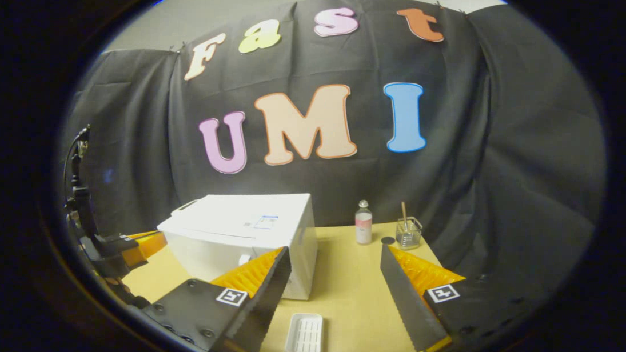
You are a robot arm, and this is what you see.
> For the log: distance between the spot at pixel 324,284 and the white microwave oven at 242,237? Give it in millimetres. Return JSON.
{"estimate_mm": 295}
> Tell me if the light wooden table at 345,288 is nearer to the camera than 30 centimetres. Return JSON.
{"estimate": false}
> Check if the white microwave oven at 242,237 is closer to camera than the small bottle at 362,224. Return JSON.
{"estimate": true}
